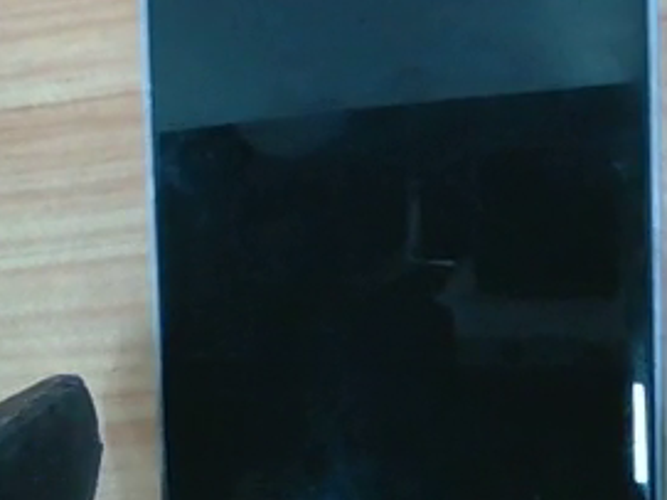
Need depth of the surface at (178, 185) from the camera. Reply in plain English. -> I'd estimate 15.5cm.
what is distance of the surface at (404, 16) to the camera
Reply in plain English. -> 14.8cm, roughly.
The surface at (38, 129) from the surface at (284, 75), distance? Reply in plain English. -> I get 4.0cm.
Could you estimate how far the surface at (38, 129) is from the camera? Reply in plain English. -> 16.4cm, roughly.
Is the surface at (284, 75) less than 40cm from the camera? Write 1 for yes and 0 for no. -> 1
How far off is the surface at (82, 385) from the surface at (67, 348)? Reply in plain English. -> Roughly 1.7cm.
